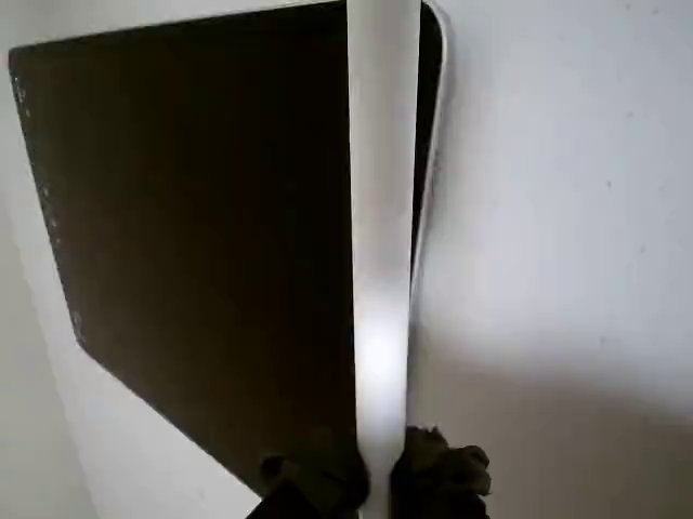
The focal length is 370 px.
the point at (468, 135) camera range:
10.8 centimeters.
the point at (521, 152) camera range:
10.2 centimeters.
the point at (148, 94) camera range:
14.9 centimeters.
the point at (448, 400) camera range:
14.2 centimeters.
